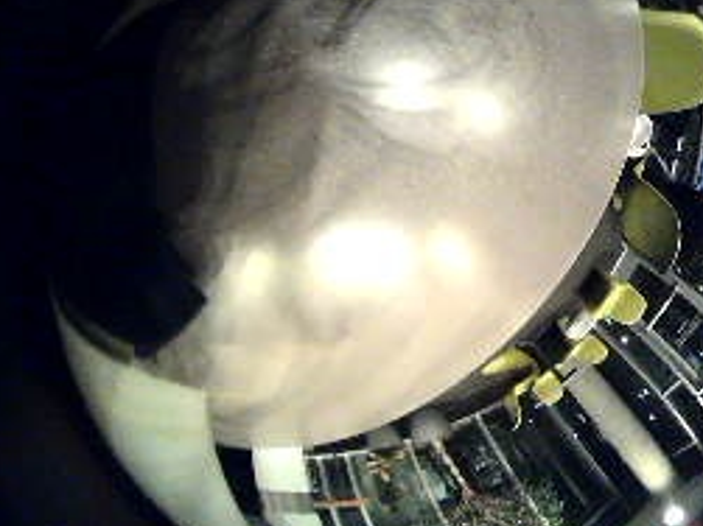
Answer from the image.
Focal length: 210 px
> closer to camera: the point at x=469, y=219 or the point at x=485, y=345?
The point at x=469, y=219 is the nearer one.
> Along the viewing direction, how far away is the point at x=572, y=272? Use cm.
I'd say 126.4 cm.
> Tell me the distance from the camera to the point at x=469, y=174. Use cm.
About 5.3 cm.
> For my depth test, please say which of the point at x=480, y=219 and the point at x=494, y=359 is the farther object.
It would be the point at x=494, y=359.
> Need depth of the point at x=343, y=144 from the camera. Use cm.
Maybe 4.8 cm.
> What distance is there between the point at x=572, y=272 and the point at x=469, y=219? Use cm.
Around 234.2 cm, point to point.
